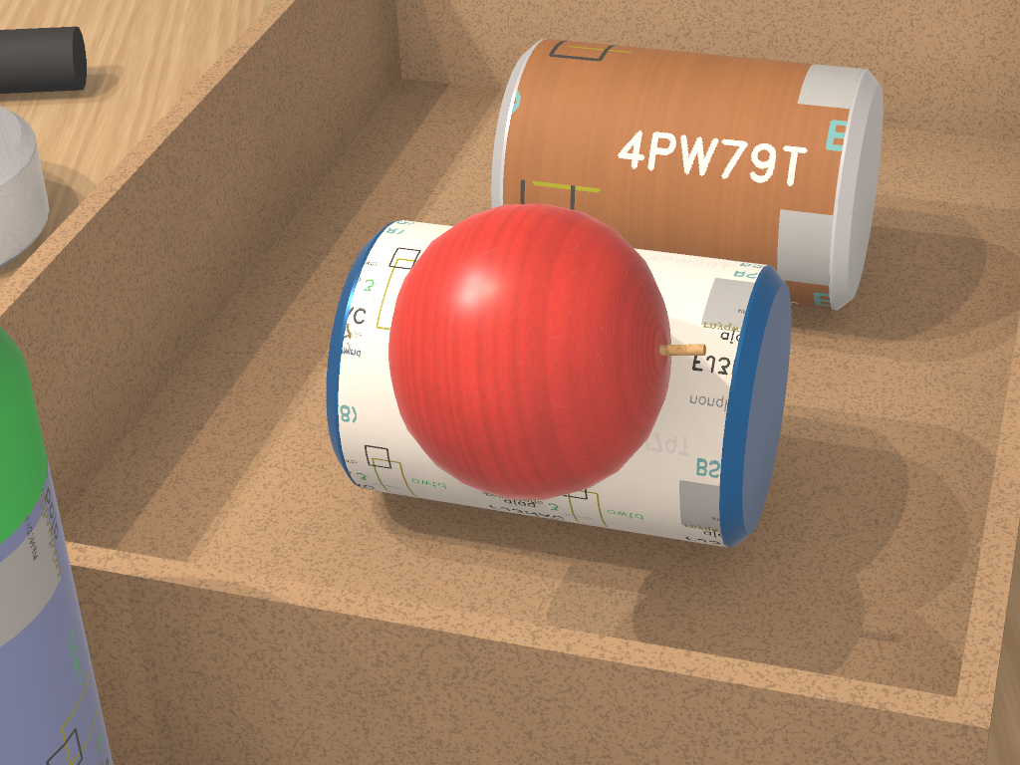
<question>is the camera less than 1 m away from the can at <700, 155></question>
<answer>yes</answer>
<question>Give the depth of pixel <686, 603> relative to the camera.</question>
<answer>0.505 m</answer>
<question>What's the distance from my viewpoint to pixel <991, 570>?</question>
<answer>0.402 m</answer>
